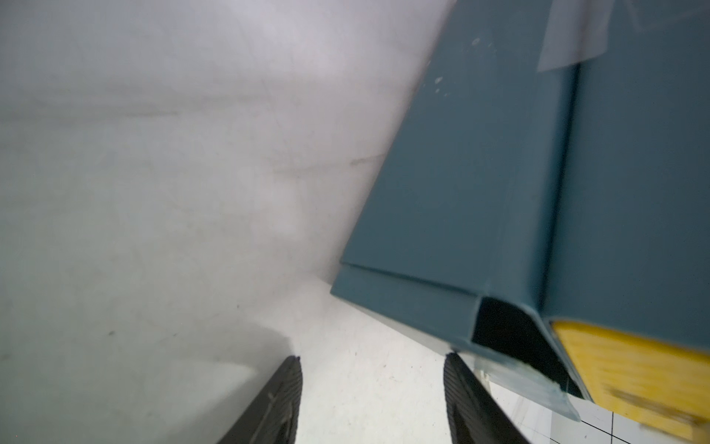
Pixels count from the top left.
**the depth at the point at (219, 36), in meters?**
0.074 meters

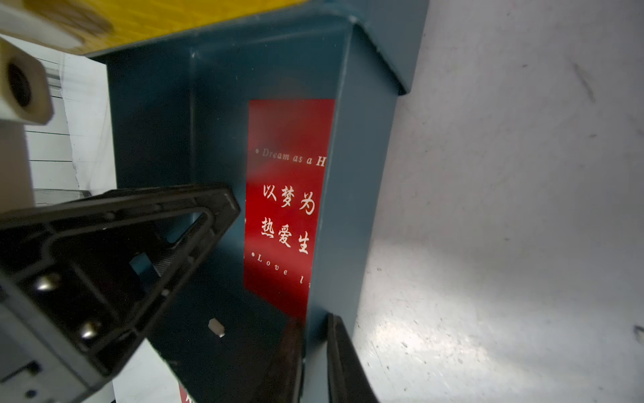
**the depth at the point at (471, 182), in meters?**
0.101 meters

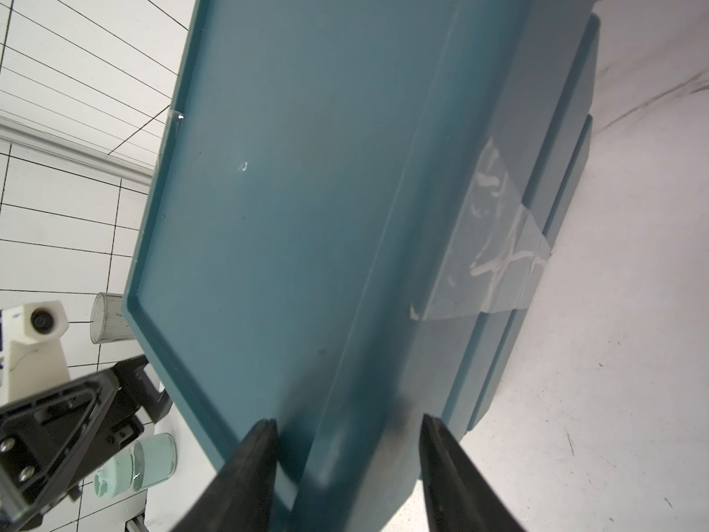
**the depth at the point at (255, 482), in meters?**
0.071 meters

